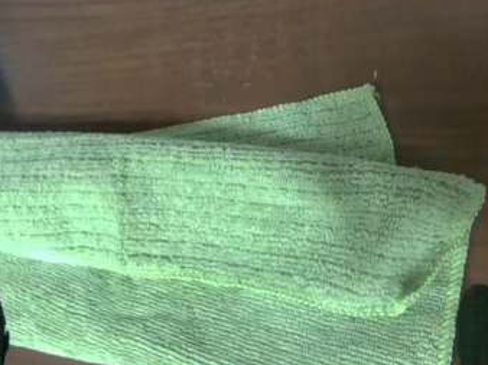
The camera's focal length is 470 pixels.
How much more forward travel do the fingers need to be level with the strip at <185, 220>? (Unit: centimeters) 10.4
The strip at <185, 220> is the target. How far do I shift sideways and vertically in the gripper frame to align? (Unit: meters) left 0.018 / down 0.042
